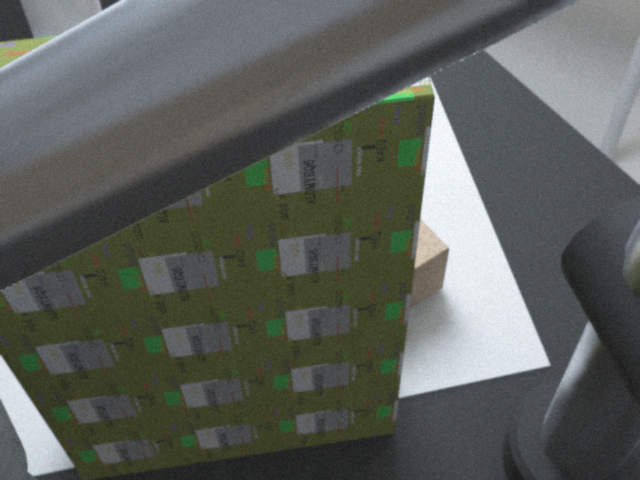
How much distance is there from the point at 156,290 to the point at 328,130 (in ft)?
0.375

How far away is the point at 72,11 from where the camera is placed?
2.163ft

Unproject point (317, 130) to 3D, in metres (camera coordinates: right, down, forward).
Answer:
(-0.001, -0.025, 0.203)

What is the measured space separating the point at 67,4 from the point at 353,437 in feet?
1.245

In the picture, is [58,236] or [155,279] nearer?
[58,236]

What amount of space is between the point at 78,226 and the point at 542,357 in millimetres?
423

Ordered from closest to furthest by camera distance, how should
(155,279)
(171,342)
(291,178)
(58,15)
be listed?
(291,178), (155,279), (171,342), (58,15)

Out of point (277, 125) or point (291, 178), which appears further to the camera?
point (291, 178)

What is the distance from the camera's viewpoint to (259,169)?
1.054ft

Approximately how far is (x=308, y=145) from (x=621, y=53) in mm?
1577

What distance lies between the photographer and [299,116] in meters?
0.194

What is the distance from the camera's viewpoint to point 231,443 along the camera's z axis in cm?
51.6

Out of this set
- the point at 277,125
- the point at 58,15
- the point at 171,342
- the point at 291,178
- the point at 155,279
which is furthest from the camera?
the point at 58,15

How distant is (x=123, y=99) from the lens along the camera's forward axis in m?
0.189

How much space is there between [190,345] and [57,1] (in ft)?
1.144

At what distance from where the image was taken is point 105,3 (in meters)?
1.096

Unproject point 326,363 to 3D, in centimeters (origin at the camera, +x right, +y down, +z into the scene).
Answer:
(0.3, 6.4, 45.2)

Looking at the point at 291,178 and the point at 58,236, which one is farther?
the point at 291,178

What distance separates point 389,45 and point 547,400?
0.375 metres

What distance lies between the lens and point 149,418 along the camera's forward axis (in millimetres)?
473

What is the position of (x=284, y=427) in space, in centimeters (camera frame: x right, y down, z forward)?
(-2.1, 10.8, 50.9)

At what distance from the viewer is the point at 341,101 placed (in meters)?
0.195

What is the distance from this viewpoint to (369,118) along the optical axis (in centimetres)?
30.8
